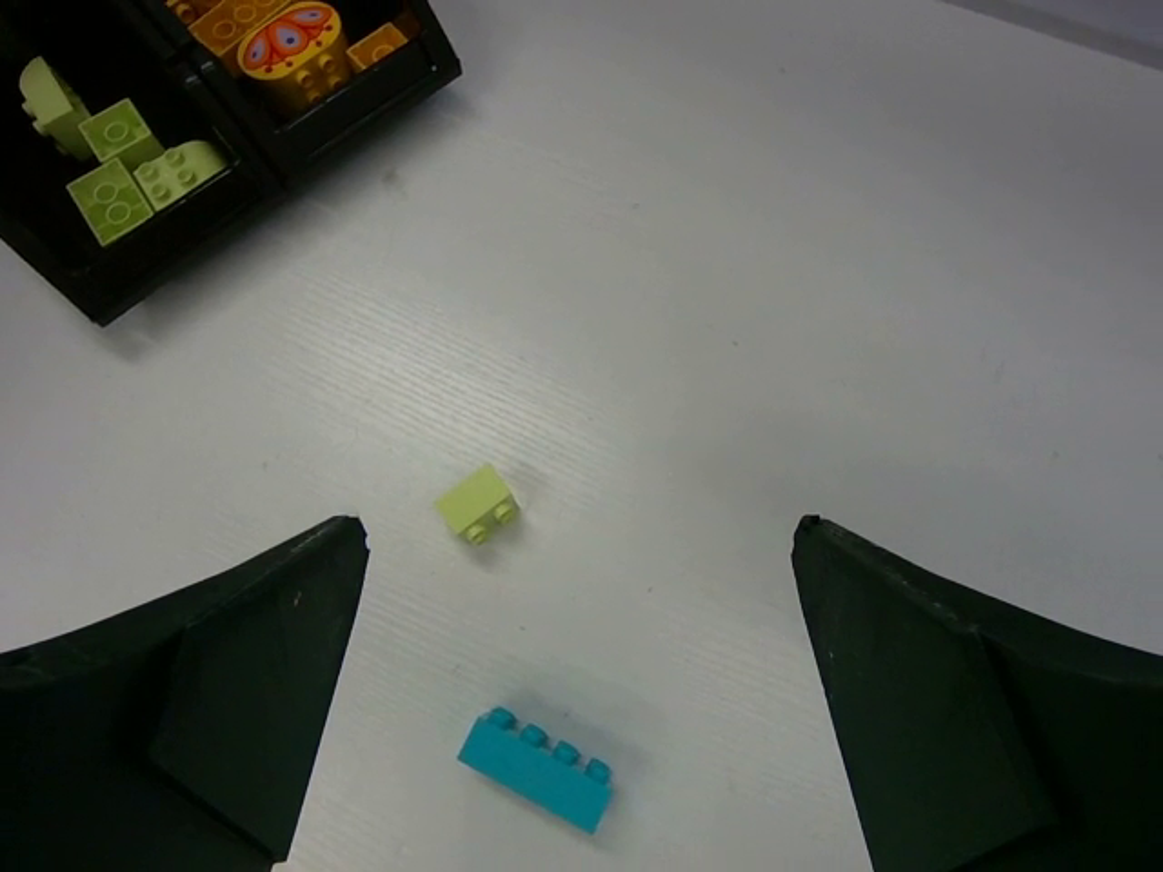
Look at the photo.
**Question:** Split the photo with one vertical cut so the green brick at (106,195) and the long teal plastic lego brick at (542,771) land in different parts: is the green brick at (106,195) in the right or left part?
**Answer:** left

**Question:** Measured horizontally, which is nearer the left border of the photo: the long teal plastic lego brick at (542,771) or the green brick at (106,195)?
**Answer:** the green brick

